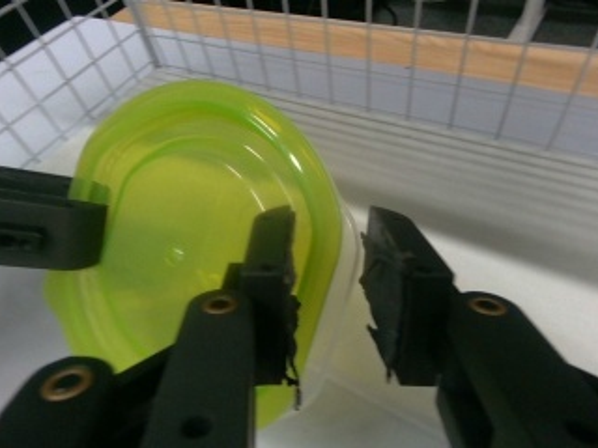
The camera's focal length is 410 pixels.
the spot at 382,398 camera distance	162 mm
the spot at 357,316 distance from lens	177 mm
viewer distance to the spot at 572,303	165 mm
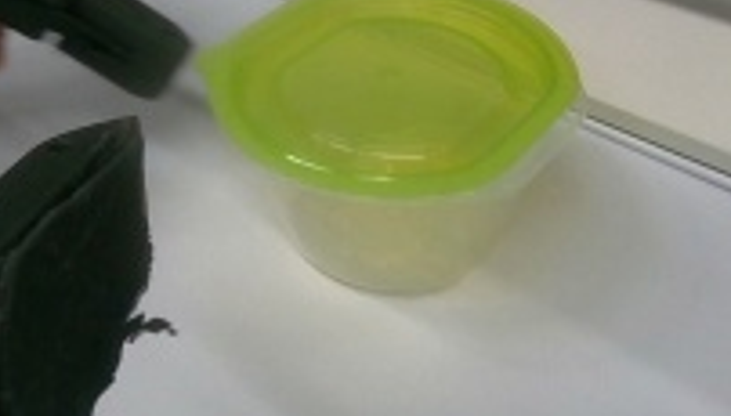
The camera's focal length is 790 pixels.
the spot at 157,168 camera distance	299 mm
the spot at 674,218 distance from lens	267 mm
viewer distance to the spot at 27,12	236 mm
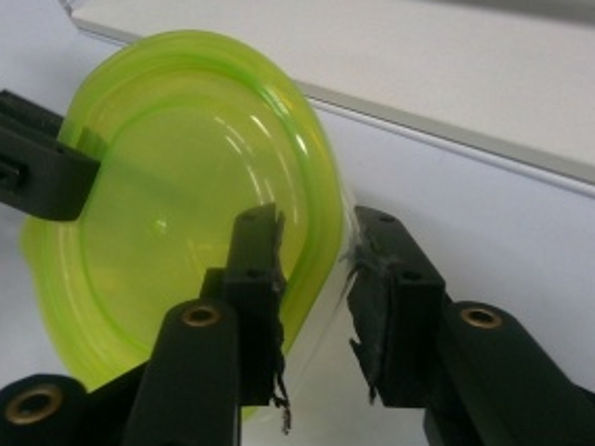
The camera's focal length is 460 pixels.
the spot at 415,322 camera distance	76 mm
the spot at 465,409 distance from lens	64 mm
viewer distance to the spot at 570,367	150 mm
